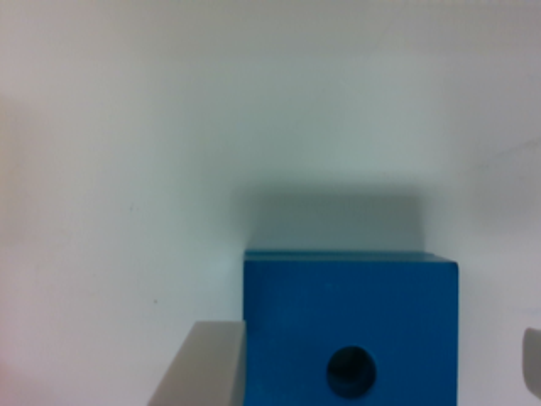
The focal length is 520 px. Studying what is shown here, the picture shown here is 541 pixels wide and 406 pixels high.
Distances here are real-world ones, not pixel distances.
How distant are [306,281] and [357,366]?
0.116 feet

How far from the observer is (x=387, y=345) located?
15.4 cm

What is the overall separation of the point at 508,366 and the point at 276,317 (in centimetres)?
9.7

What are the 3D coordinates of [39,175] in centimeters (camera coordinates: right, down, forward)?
(-8.1, -0.9, 18.2)

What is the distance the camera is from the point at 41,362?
0.598 ft

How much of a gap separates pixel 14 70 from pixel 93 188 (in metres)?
0.05

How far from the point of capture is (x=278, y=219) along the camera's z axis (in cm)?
18.6

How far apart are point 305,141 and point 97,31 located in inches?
3.24

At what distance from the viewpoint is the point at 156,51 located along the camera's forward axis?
18.4cm

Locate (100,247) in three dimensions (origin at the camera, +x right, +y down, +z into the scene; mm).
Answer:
(-60, 16, 183)

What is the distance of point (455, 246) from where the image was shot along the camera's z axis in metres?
0.19

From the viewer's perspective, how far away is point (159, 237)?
0.603 feet

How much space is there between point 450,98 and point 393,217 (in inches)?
1.88

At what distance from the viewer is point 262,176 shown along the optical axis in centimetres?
18.6

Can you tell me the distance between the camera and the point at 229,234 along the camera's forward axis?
0.608ft

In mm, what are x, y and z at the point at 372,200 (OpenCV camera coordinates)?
(37, -1, 188)

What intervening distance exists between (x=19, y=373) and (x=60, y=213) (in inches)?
2.25

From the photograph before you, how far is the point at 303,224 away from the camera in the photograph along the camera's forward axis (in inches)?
7.35
